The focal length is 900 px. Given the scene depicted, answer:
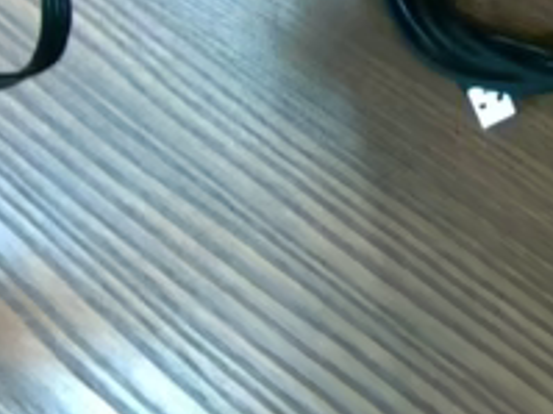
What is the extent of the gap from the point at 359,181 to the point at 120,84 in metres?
0.096

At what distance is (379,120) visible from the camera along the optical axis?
0.283 m

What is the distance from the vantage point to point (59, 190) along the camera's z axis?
0.334 m

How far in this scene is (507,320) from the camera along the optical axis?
0.264m

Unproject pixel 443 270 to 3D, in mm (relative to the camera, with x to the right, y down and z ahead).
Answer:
(52, 20, 273)

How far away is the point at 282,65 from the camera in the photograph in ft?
0.980

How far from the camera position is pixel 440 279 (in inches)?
10.75

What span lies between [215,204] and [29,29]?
0.330 ft

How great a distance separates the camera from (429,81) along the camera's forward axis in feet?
0.908

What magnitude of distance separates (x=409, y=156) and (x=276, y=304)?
0.065 meters

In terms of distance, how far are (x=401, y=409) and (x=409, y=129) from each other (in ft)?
0.286

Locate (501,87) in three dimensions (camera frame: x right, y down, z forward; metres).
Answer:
(0.067, -0.035, 0.259)

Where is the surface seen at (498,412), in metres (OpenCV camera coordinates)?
(0.067, 0.062, 0.264)

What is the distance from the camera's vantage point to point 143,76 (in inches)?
12.64

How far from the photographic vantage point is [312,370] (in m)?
0.290

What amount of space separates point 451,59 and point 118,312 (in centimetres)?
14.5

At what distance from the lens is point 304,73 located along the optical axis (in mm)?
295

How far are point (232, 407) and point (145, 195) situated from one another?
7.8 centimetres
